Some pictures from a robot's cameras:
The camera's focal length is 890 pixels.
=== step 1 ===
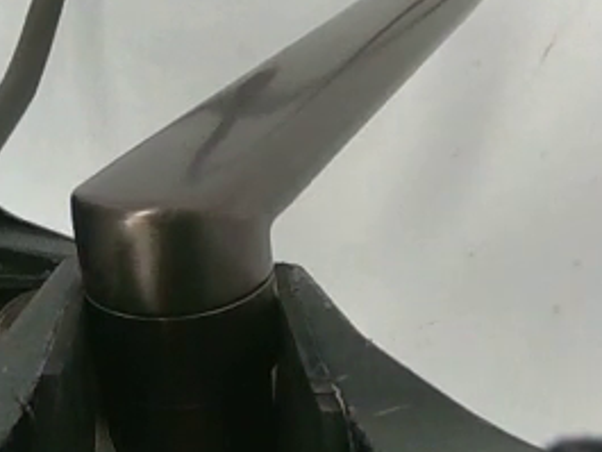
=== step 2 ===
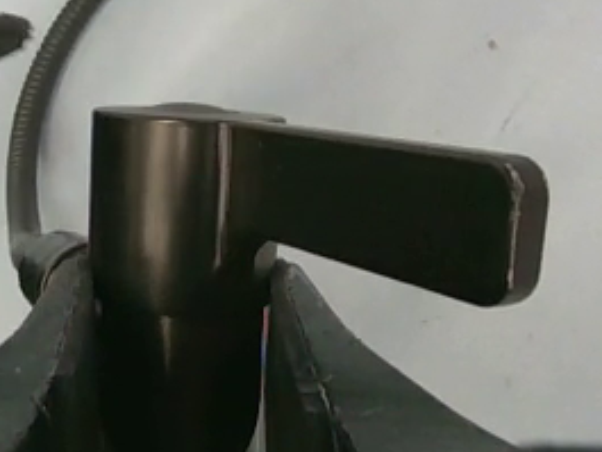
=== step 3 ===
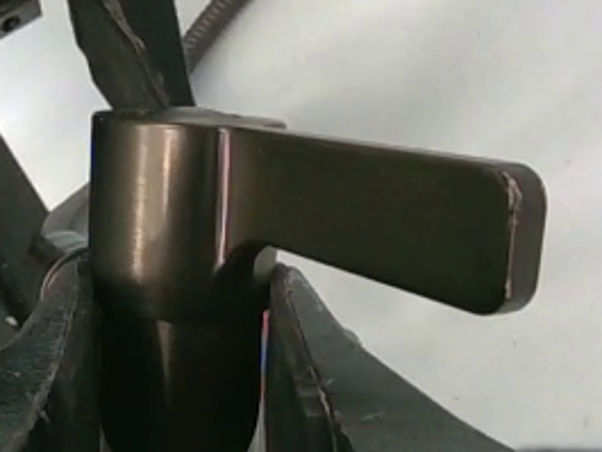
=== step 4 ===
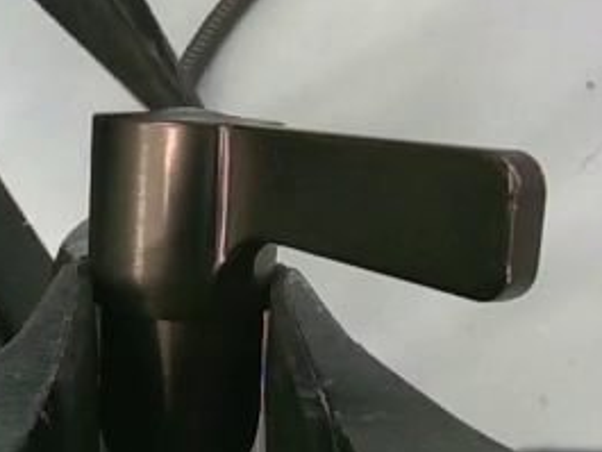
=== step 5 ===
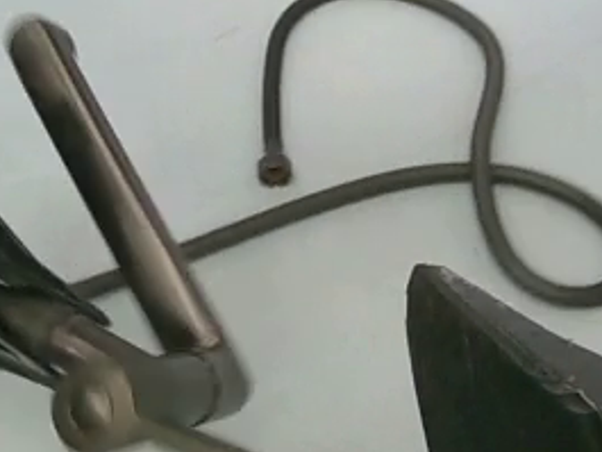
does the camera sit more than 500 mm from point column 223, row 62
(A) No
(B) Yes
B
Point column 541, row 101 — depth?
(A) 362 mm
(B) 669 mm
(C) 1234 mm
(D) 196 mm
B
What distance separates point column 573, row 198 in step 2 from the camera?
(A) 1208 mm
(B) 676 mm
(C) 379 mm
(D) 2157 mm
C
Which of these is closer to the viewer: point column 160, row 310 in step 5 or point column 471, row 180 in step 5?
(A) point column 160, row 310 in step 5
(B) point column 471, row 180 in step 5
A
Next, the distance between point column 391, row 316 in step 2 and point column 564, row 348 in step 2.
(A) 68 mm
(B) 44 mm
A
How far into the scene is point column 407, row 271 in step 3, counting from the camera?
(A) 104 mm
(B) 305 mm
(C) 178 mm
A
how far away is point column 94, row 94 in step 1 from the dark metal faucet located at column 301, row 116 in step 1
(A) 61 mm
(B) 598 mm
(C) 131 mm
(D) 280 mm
D
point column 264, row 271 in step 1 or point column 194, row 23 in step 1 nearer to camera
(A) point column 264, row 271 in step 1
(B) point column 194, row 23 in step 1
A
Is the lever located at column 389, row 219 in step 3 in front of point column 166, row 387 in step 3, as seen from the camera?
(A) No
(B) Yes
B
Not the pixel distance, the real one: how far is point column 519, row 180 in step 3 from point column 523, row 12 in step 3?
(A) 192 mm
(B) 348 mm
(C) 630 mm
B
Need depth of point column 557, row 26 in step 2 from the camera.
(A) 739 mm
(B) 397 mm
B
